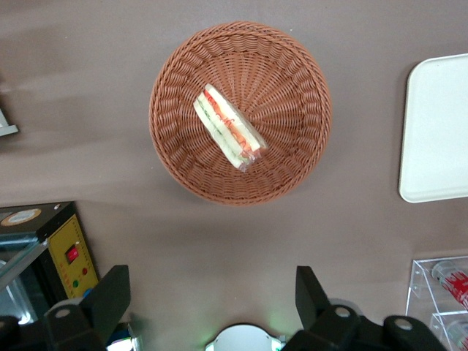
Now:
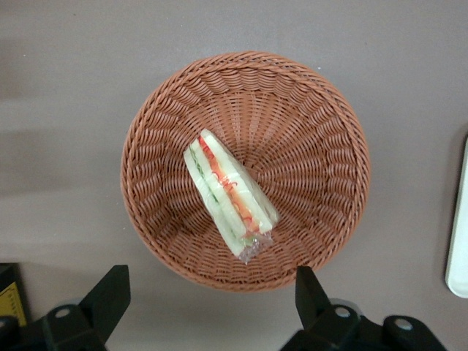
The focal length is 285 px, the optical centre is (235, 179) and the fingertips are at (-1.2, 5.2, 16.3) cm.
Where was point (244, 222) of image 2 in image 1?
[241, 145]
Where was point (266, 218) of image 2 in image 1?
[256, 141]
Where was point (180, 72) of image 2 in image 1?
[187, 41]
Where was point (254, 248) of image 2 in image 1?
[248, 163]
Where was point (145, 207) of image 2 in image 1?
[168, 146]
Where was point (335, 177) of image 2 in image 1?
[308, 114]
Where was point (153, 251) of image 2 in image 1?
[177, 178]
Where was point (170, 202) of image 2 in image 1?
[185, 144]
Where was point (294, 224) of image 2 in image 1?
[280, 154]
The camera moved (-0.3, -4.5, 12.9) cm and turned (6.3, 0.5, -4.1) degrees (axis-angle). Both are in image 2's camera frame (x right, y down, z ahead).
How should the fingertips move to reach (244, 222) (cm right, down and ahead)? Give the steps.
In image 1: (241, 145)
Lens distortion: small
With the camera's turn undone = (241, 145) rotated by (-6.3, -0.5, 4.1) degrees = (240, 177)
Parallax in y = 177 - 222 = -45 px
Pixels from centre = 177 - 179 = -2 px
Depth = (focal length * move down - pixels from centre * move ahead) / parallax = (285 * (-4.5) - (-2) * 12.9) / (-45) = (-1282.5 - (-25.8)) / (-45) = -1256.7 / (-45) = 27.9 cm
Right of the camera = (x - centre x) * depth / focal length = (244 - 235) * 27.9 / 285 = 0.9 cm
Down from the camera = (y - centre y) * depth / focal length = (222 - 179) * 27.9 / 285 = 4.2 cm
From the fingertips = (right, down, depth) - fingertips = (0.9, 4.2, 27.9) - (-1.2, 5.2, 16.3) = (2.1, -1.0, 11.6) cm
Would closing now pinch that exact spot? no
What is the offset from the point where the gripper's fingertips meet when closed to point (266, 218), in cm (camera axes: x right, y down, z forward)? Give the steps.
In image 1: (256, 141)
Lens distortion: small
With the camera's turn undone = (256, 141) rotated by (-6.3, -0.5, 4.1) degrees = (255, 174)
Parallax in y = 174 - 218 = -44 px
Pixels from centre = 174 - 179 = -5 px
Depth = (focal length * move down - pixels from centre * move ahead) / parallax = (285 * (-4.5) - (-5) * 12.9) / (-44) = (-1282.5 - (-64.5)) / (-44) = -1218 / (-44) = 27.7 cm
Right of the camera = (x - centre x) * depth / focal length = (266 - 235) * 27.7 / 285 = 3.0 cm
Down from the camera = (y - centre y) * depth / focal length = (218 - 179) * 27.7 / 285 = 3.8 cm
From the fingertips = (right, down, depth) - fingertips = (3.0, 3.8, 27.7) - (-1.2, 5.2, 16.3) = (4.2, -1.4, 11.4) cm
Would closing now pinch that exact spot? no
